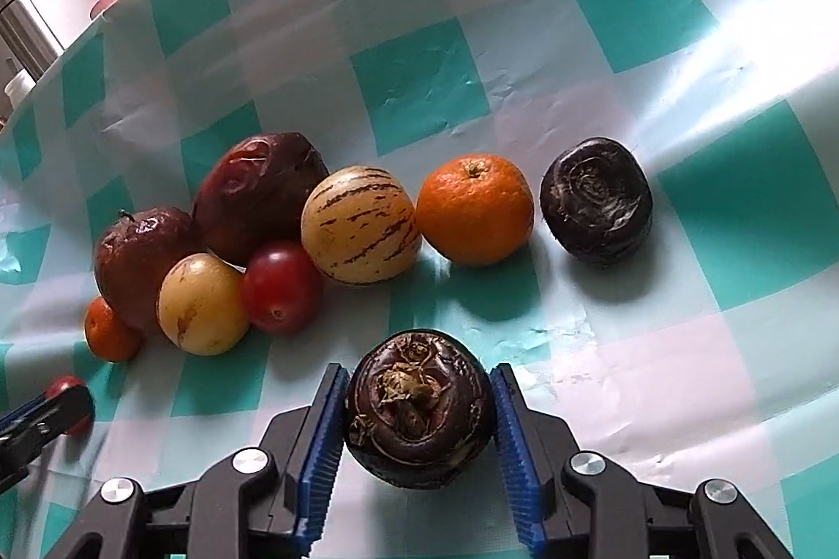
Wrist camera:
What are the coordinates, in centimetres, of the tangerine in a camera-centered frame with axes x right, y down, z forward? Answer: (1.9, -1.9, 14.5)
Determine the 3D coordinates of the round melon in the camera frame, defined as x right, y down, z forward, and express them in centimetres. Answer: (-2.0, -1.3, 15.1)
